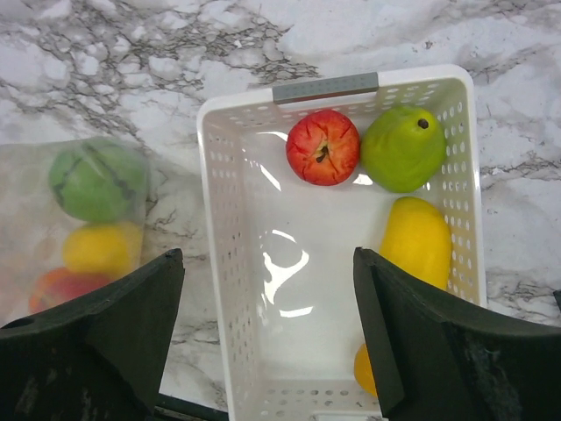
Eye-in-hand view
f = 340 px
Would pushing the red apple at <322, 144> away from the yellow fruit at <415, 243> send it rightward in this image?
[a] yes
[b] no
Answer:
b
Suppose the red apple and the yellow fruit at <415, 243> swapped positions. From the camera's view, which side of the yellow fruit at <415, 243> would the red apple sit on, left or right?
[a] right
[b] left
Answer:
a
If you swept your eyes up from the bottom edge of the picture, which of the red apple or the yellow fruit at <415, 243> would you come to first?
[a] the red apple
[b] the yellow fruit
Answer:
b
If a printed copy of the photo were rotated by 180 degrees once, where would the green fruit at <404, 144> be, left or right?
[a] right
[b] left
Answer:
b
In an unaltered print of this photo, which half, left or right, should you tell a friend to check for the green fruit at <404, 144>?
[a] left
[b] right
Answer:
b
